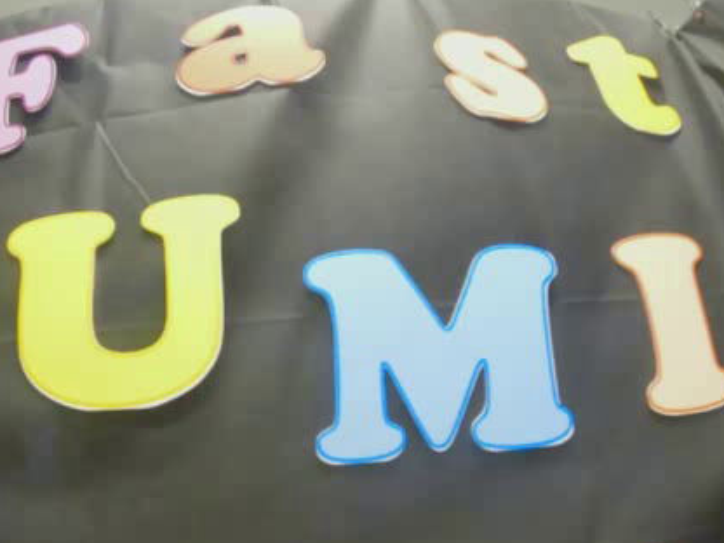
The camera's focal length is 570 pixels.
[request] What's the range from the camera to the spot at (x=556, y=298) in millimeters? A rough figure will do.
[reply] 813 mm
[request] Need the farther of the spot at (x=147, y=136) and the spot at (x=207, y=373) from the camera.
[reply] the spot at (x=147, y=136)
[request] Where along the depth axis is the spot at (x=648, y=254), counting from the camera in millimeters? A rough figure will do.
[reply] 862 mm
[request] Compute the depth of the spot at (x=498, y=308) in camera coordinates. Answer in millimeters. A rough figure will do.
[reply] 792 mm
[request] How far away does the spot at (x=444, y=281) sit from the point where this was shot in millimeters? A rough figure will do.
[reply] 801 mm
